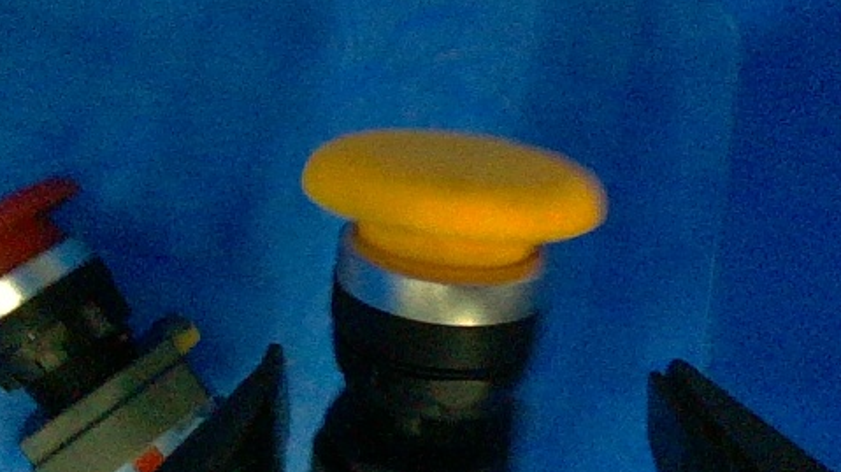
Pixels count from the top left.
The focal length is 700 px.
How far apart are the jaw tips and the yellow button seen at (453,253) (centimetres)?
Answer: 2.1 centimetres
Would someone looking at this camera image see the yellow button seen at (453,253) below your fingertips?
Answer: no
